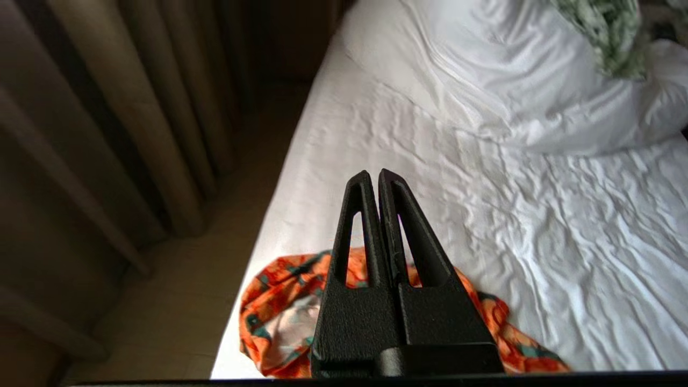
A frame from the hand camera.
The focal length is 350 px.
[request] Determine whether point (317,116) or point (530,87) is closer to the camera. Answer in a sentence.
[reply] That's point (530,87).
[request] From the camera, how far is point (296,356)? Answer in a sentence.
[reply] I'd say 593 millimeters.
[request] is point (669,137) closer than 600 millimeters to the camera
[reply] No.
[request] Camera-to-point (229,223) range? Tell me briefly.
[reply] About 1544 millimeters from the camera.
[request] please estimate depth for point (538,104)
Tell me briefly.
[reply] 919 millimeters or so.
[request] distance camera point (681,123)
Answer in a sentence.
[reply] It's roughly 1000 millimeters from the lens.
